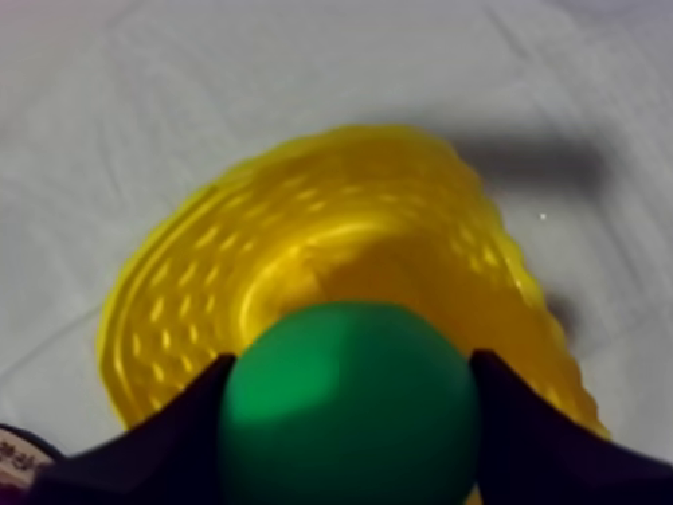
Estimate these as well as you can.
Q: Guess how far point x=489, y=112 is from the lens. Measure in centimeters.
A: 28.3 centimeters.
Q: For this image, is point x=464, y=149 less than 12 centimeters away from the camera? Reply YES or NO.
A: NO.
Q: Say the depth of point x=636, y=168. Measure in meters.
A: 0.261 meters.
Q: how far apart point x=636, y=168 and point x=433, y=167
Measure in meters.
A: 0.146 meters.
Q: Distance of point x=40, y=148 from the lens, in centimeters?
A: 35.7 centimeters.
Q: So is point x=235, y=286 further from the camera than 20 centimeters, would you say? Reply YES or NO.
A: YES.
